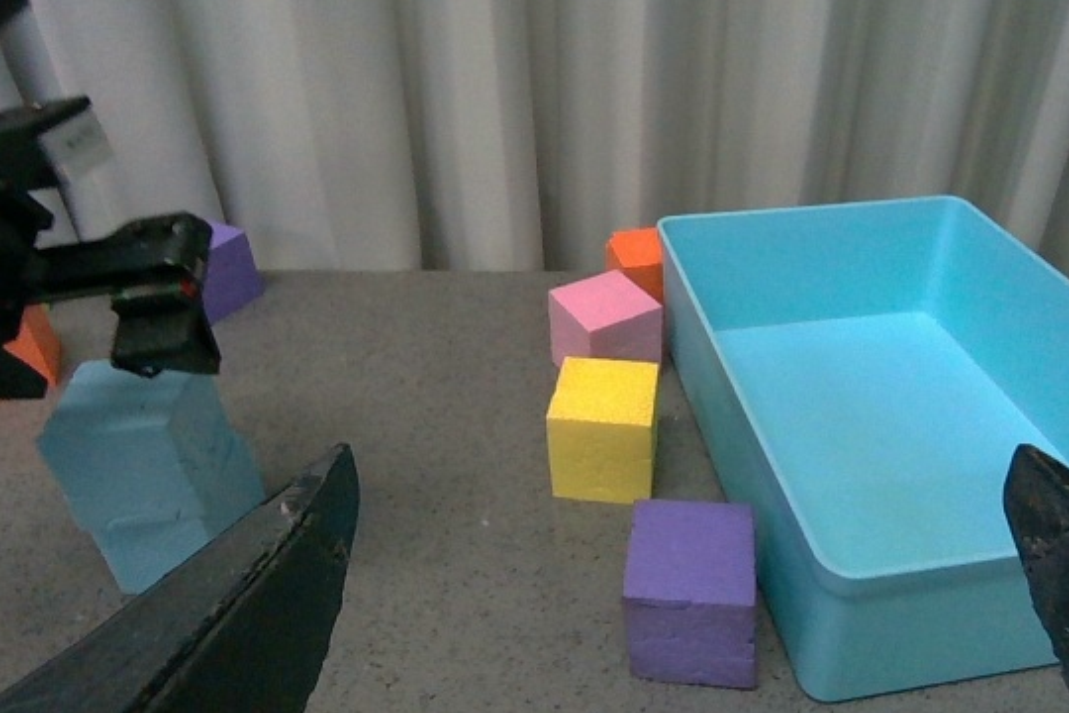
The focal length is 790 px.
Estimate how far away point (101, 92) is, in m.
0.605
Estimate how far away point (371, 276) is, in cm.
69.3
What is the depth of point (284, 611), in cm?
8.0
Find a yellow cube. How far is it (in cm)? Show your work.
Pixel: (602, 416)
Edge pixels: (597, 499), (605, 359)
Apparent size = √((605 − 597)² + (499 − 359)²) = 140 px
Actual size ≈ 8.0 cm
Depth = focal length × actual size ÷ apparent size = 790 × 8.0 ÷ 140 = 45.1 cm
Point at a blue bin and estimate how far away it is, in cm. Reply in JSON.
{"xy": [870, 353], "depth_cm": 57.9}
